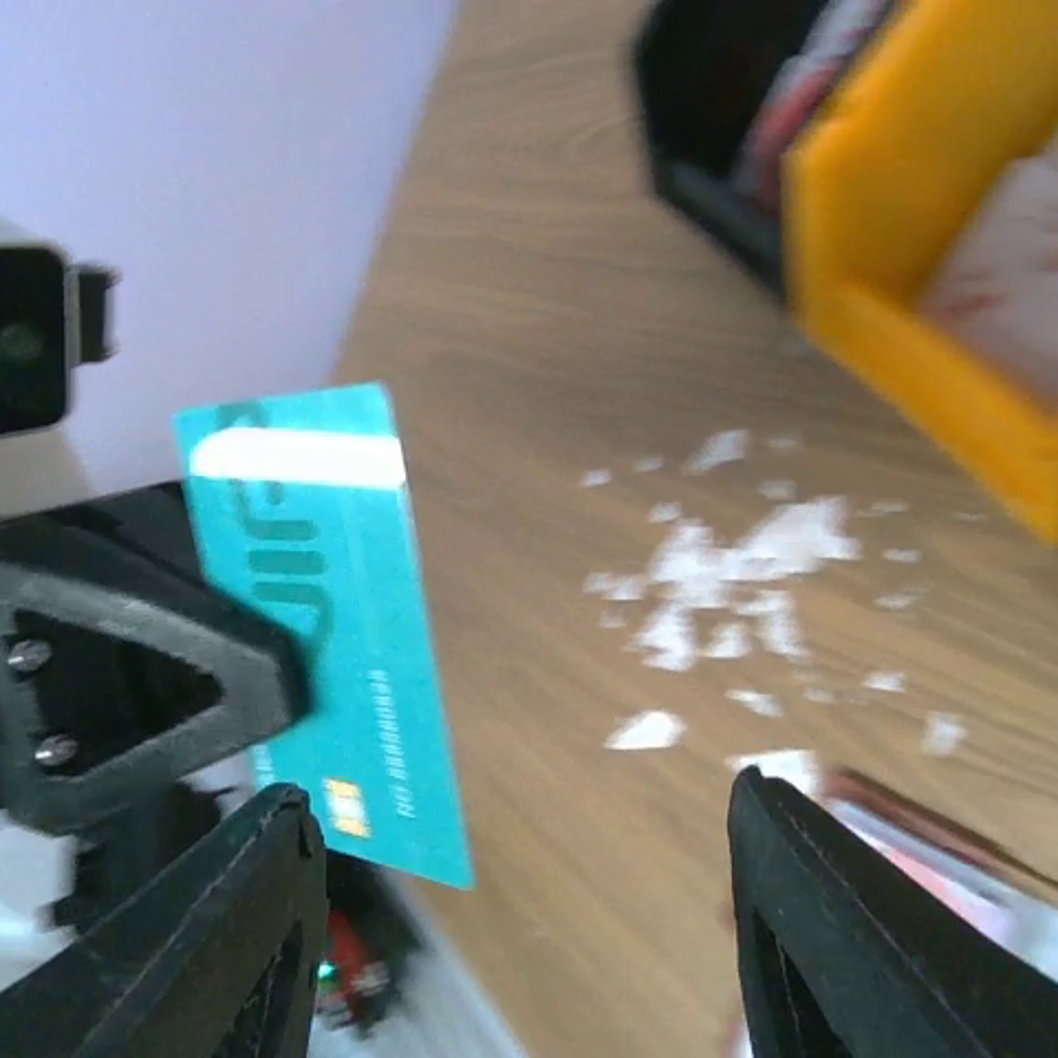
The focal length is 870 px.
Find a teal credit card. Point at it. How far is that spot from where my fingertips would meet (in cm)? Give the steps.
Where the fingertips would meet: at (528, 829), depth ≈ 9.6 cm
Teal credit card: at (296, 479), depth ≈ 14.1 cm
Ahead = object depth − fingertip depth = 14.1 − 9.6 = 4.5 cm
Right of the fingertips ≈ -3.8 cm
Down from the fingertips ≈ -4.2 cm
Straight-line distance = √(ahead² + right² + down²) = √(4.5² + (-3.8)² + (-4.2)²) = 7.2 cm
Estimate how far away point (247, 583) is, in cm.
15.7
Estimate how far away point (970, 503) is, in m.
0.27
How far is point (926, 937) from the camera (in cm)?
6.0
